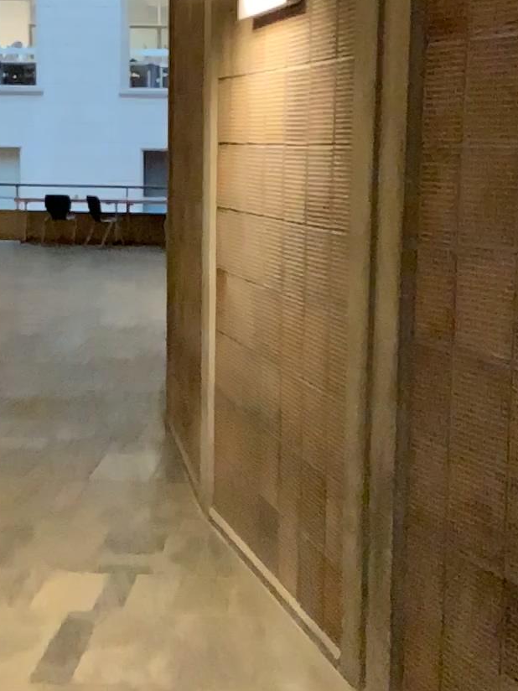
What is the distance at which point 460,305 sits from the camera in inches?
131

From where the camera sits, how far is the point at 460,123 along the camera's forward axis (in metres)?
3.28

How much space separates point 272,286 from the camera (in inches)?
183

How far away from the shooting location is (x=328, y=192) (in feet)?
13.4

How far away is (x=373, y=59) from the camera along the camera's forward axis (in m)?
3.72

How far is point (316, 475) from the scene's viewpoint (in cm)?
421

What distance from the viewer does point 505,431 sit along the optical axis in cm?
315
